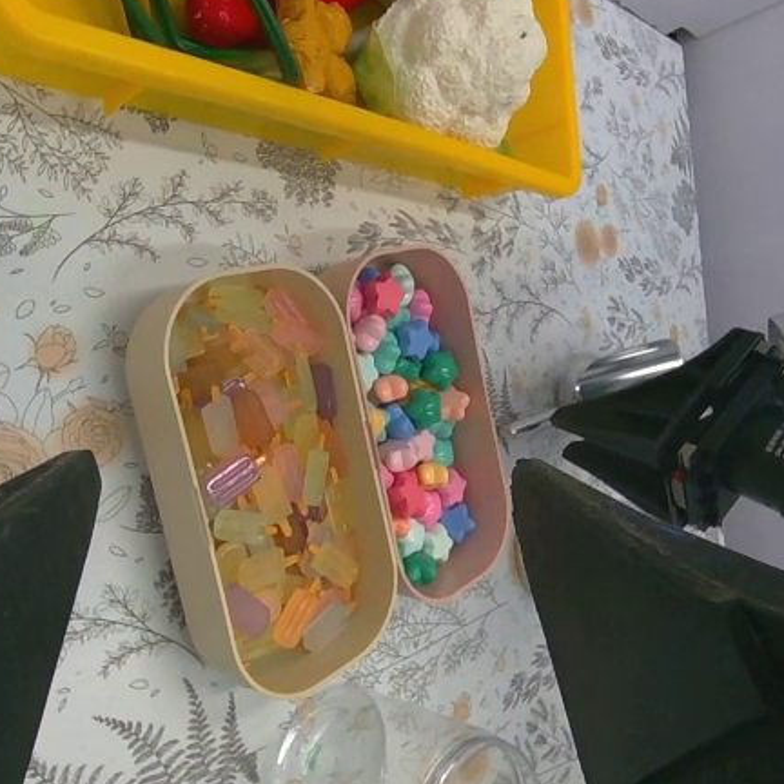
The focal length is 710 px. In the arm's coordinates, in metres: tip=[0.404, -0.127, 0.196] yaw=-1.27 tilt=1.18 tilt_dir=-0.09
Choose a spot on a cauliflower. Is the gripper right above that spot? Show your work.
Cauliflower: pixel (450, 60)
Going straight down, the gripper lands at: (9, 480)
Offset right in the picture ≈ 0.180 m
Offset up in the picture ≈ 0.217 m
Picture right, in the arm's axes = (cos(yaw), sin(yaw)) = (cos(-1.27), sin(-1.27)) = (0.296, -0.955)
Picture up, in the arm's axes = (-sin(yaw), cos(yaw)) = (0.955, 0.296)
Move = offset right * picture right + offset up * picture up = 0.180 * (0.296, -0.955) + 0.217 * (0.955, 0.296) = (0.261, -0.108) m
New position = tip + move = (0.404, -0.127) + (0.261, -0.108) = (0.665, -0.235) m
Distance to move = sqrt(0.261^2 + (-0.108)^2) = 0.282 m
Lined up (within 0.02 m)? 0.282 >= 0.02, so no
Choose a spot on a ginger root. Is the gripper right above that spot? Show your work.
Ginger root: pixel (316, 26)
Going straight down, the gripper lands at: (9, 480)
Offset right in the picture ≈ 0.099 m
Offset up in the picture ≈ 0.206 m
Picture right, in the arm's axes = (cos(yaw), sin(yaw)) = (cos(-1.27), sin(-1.27)) = (0.296, -0.955)
Picture up, in the arm's axes = (-sin(yaw), cos(yaw)) = (0.955, 0.296)
Move = offset right * picture right + offset up * picture up = 0.099 * (0.296, -0.955) + 0.206 * (0.955, 0.296) = (0.226, -0.034) m
New position = tip + move = (0.404, -0.127) + (0.226, -0.034) = (0.630, -0.161) m
Distance to move = sqrt(0.226^2 + (-0.034)^2) = 0.229 m
Lined up (within 0.02 m)? 0.229 >= 0.02, so no
